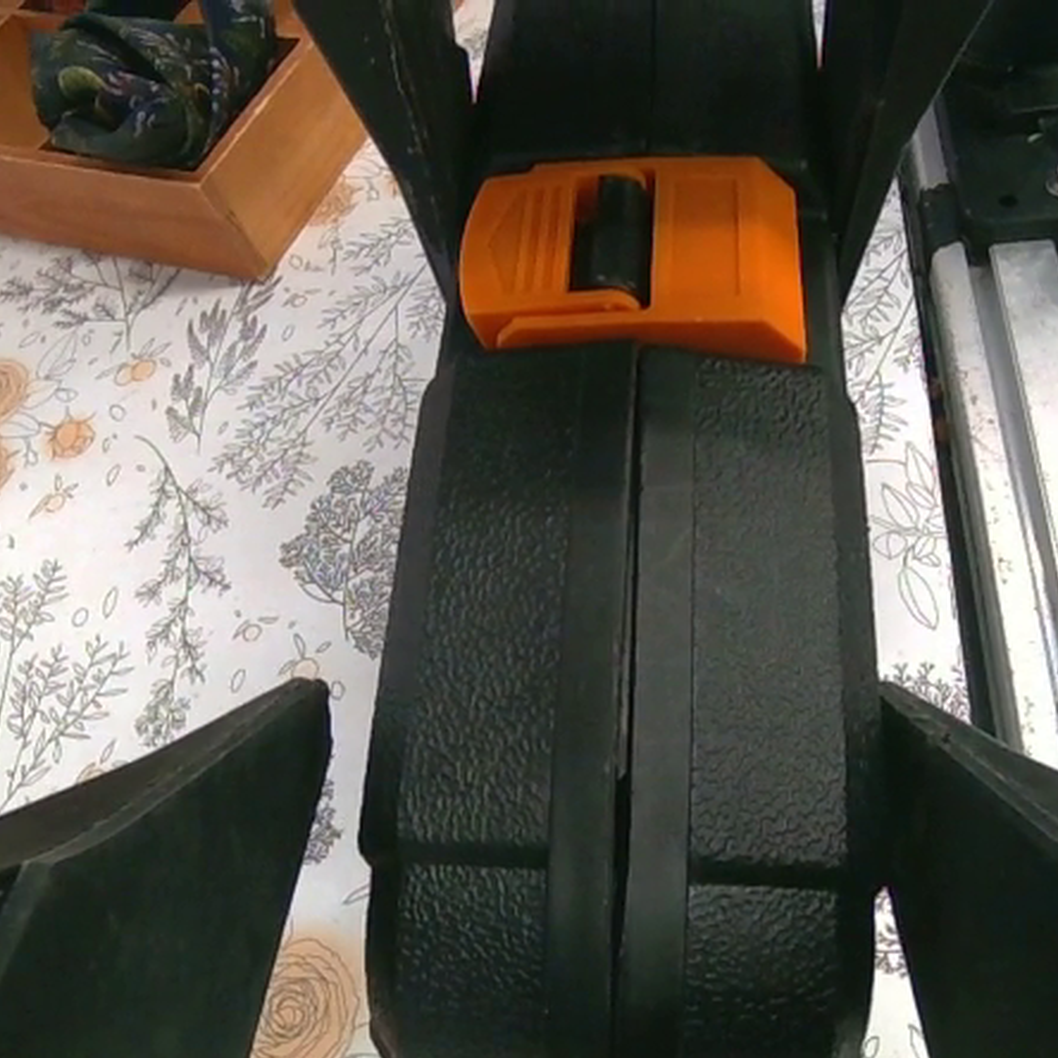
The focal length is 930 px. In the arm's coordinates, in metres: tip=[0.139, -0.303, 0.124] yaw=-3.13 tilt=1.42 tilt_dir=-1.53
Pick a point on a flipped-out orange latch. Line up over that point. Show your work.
Flipped-out orange latch: at (727, 272)
Going straight down, the gripper lands at: (589, 699)
Gap right in the picture ≈ 0.028 m
Gap up in the picture ≈ 0.051 m
Picture right, in the arm's axes = (cos(yaw), sin(yaw)) = (cos(-3.13), sin(-3.13)) = (-1.000, -0.012)
Picture up, in the arm's axes = (-sin(yaw), cos(yaw)) = (0.012, -1.000)
Move = gap right × picture right + gap up × picture up = 0.028 × (-1.000, -0.012) + 0.051 × (0.012, -1.000) = (-0.027, -0.051) m
New position = tip + move = (0.139, -0.303) + (-0.027, -0.051) = (0.112, -0.354) m
Distance to move = √((-0.027)² + (-0.051)²) = 0.058 m
Lined up to begin with (within 0.02 m)? 0.058 ≥ 0.02, so no
